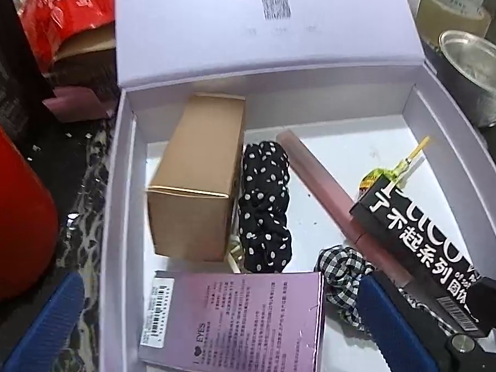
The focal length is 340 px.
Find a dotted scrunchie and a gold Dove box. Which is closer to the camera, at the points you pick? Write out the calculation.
Dotted scrunchie: pixel (267, 208), depth ≈ 16.9 cm
Gold Dove box: pixel (200, 175), depth ≈ 14.9 cm
Compare the depths: 14.9 < 16.9
Closer: gold Dove box
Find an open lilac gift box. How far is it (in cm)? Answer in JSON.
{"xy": [120, 242], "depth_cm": 16.5}
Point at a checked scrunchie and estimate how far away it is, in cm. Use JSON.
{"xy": [341, 280], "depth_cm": 15.3}
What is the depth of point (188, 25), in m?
0.21
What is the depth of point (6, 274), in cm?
17.1
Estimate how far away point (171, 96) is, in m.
0.22
